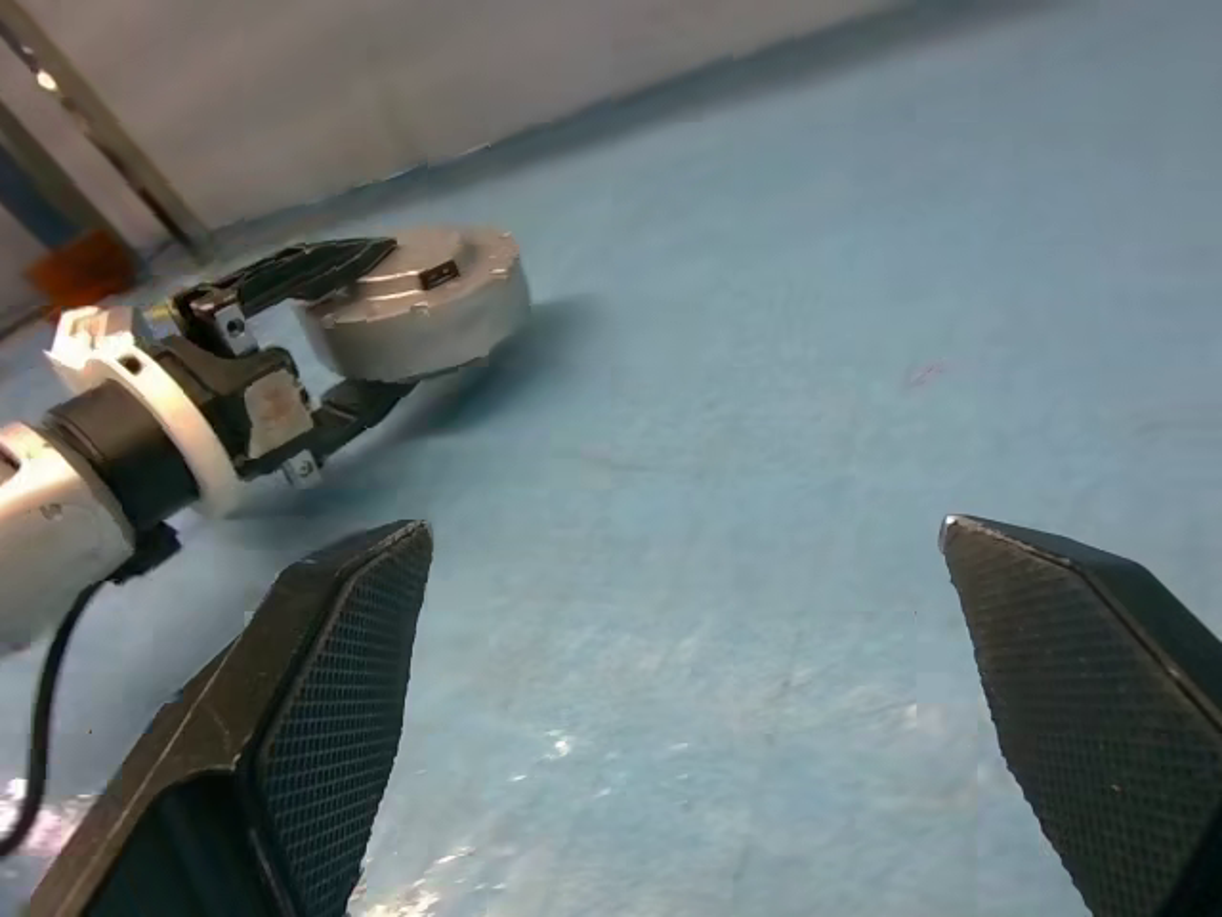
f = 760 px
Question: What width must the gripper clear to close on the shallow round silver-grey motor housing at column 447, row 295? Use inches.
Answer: 2.2 inches

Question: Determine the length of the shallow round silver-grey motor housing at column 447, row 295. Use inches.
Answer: 3.7 inches

